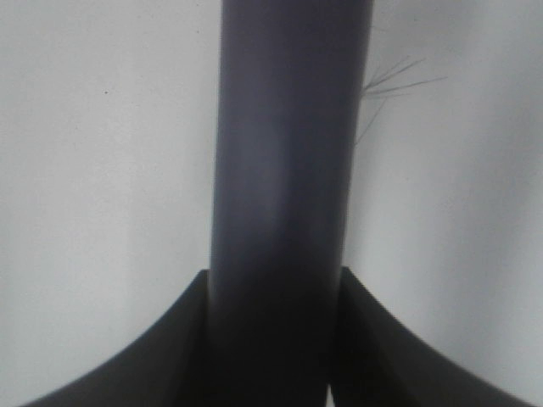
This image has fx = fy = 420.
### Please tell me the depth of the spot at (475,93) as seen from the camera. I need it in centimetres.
22.4cm.

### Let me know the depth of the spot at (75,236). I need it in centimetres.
23.1cm.

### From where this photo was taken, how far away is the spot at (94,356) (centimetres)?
8.7cm.

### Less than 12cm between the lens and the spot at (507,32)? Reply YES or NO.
NO.

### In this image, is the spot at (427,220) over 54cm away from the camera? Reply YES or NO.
NO.

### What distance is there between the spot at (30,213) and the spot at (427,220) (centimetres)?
21.5cm.

